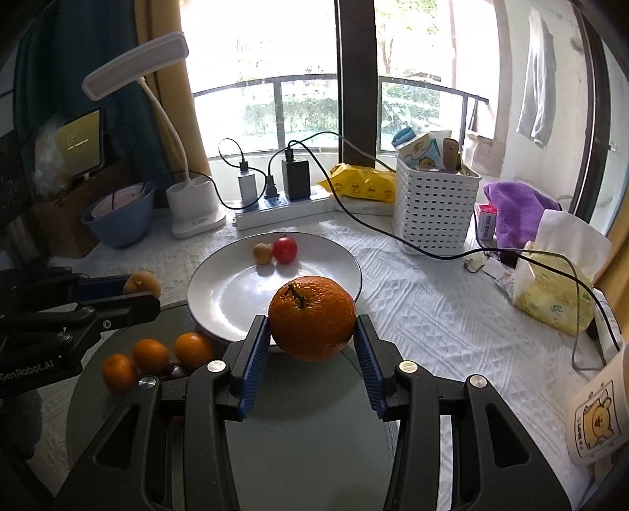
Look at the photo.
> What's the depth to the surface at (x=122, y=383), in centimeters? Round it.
14 centimeters
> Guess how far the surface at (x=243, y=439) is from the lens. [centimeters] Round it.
13 centimeters
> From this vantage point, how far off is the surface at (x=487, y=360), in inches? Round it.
6 inches
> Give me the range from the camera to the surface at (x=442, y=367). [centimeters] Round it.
17 centimeters
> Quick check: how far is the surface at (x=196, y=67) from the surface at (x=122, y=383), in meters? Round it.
2.10 meters
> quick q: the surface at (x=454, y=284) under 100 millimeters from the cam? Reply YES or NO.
NO
